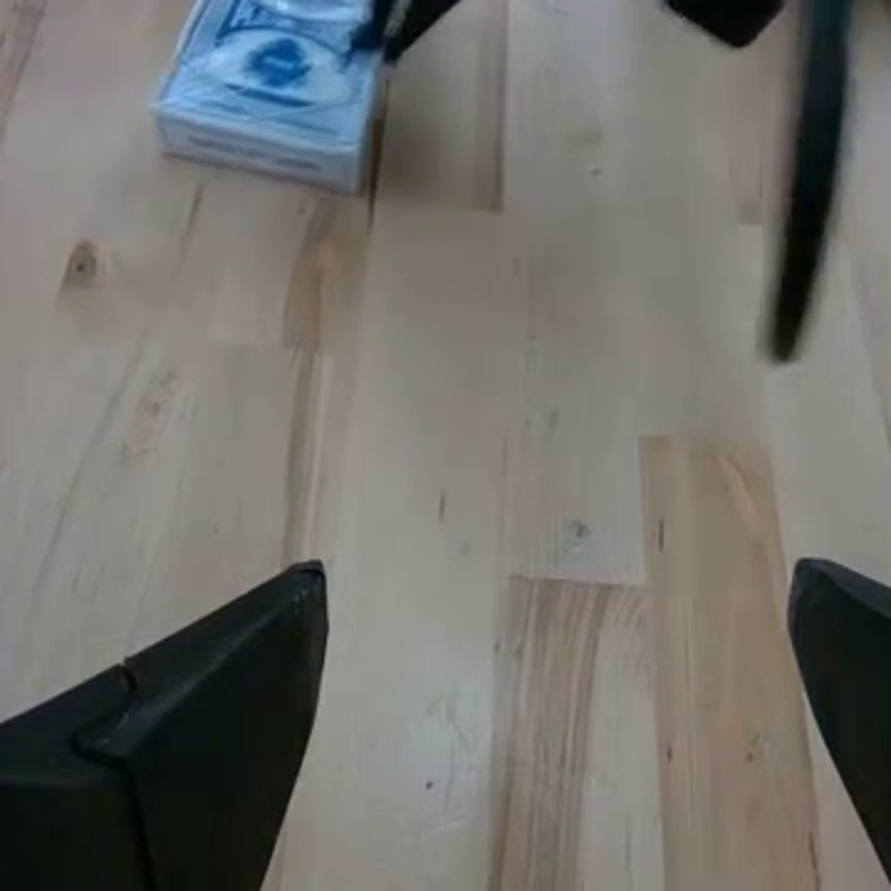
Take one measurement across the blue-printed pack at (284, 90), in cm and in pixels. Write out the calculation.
True size ≈ 6.5 cm
Edges: (174, 67), (373, 109)
Size in the image = √((373 − 174)² + (109 − 67)²) = 203 px
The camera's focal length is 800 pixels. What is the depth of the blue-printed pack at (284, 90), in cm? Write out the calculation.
Depth = focal length × true size ÷ size in the image = 800 × 6.5 ÷ 203 = 25.6 cm
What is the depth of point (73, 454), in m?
0.21
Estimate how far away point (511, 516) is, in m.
0.23
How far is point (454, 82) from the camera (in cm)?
30.0
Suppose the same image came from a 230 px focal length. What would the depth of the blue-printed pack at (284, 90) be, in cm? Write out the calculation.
Depth = focal length × true size ÷ size in the image = 230 × 6.5 ÷ 203 = 7.4 cm
